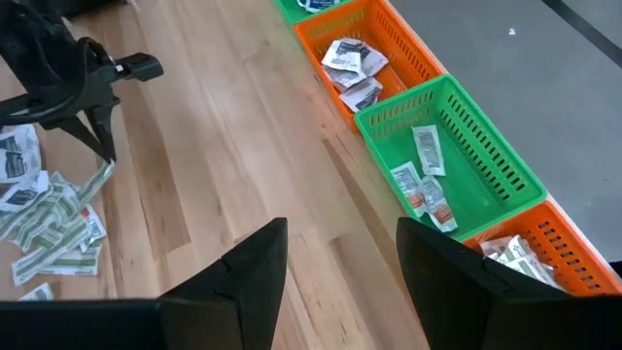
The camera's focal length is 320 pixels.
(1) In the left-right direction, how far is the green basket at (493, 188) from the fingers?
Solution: 6.6 inches right
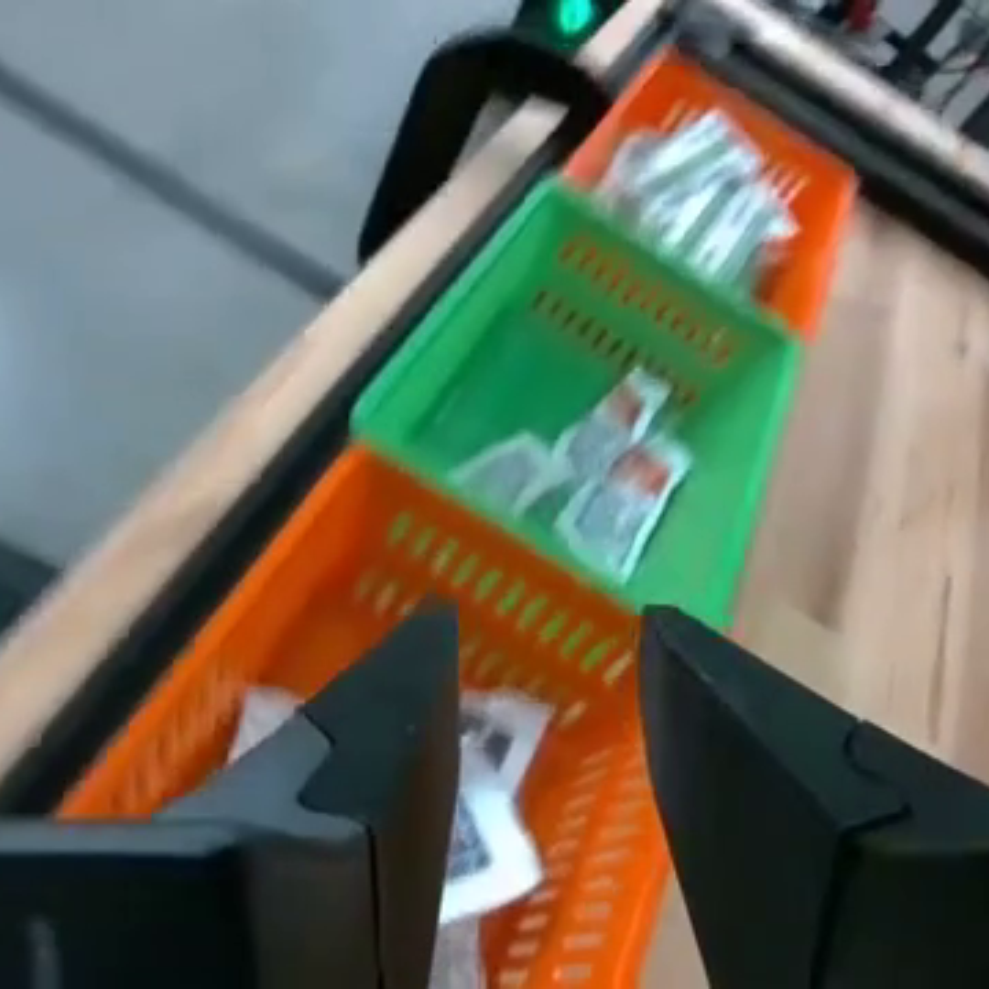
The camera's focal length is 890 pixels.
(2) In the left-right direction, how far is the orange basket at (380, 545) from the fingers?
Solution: 1.6 inches left
